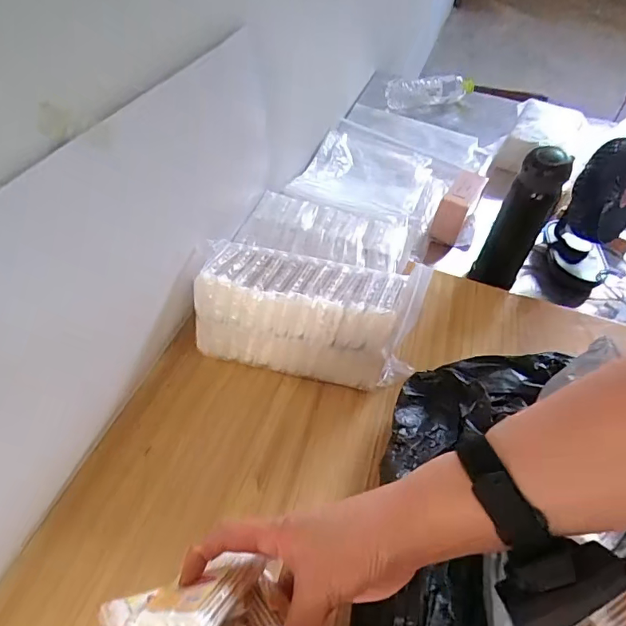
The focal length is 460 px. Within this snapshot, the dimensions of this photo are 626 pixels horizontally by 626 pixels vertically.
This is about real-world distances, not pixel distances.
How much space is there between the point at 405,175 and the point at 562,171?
0.342 m

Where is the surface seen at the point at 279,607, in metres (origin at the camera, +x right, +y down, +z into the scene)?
(-0.022, 0.196, 0.310)

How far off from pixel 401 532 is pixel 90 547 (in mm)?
273

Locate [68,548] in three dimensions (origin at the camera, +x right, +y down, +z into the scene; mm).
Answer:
(-202, 194, 385)

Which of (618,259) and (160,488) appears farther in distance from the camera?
(618,259)

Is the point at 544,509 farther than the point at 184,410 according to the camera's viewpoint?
No

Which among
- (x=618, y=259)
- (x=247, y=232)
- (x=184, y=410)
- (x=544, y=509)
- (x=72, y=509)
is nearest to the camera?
(x=544, y=509)

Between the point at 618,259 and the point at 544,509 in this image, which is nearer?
the point at 544,509

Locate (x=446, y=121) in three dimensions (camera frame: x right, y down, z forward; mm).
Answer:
(318, -455, 1105)

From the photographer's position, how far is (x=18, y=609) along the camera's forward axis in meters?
0.351

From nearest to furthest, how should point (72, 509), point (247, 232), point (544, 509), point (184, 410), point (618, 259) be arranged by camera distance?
point (544, 509), point (72, 509), point (184, 410), point (247, 232), point (618, 259)

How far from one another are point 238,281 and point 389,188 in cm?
46.0

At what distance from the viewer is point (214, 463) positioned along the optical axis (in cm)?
45.9

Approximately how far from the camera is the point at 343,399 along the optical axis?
50.8cm

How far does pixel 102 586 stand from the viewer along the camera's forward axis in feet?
1.245

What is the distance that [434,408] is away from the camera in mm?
463

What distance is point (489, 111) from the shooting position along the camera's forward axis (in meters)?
1.185

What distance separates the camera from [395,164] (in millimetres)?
884

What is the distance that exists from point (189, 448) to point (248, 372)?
4.10 inches

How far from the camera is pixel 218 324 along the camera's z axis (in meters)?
0.488

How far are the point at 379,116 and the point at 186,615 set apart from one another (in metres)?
1.054

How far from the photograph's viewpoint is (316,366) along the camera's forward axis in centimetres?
50.2

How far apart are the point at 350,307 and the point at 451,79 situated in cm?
91.0
